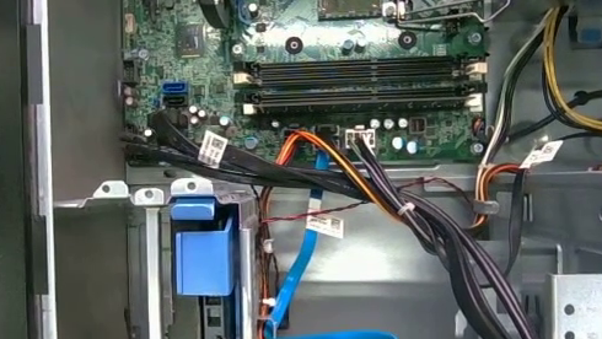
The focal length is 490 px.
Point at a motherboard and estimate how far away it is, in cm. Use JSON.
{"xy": [275, 3], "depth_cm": 33.6}
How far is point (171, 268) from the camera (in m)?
0.204
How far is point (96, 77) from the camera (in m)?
0.299
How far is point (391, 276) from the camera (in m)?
0.348
